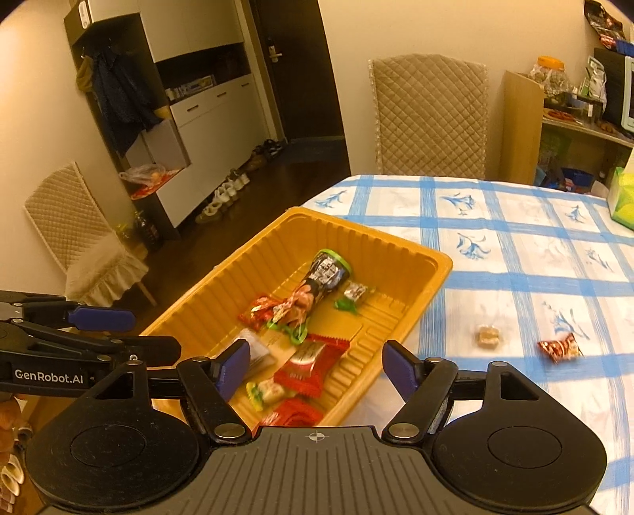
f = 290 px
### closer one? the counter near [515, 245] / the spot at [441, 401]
The closer one is the spot at [441, 401].

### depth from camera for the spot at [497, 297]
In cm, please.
Estimated at 28.6 cm.

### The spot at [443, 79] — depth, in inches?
It's roughly 31.0 in from the lens.

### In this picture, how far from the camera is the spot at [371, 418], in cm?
Its depth is about 22.8 cm.

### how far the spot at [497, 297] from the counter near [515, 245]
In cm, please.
Somewhere around 10.7 cm.

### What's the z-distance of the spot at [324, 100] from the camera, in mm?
It's 2540 mm away.

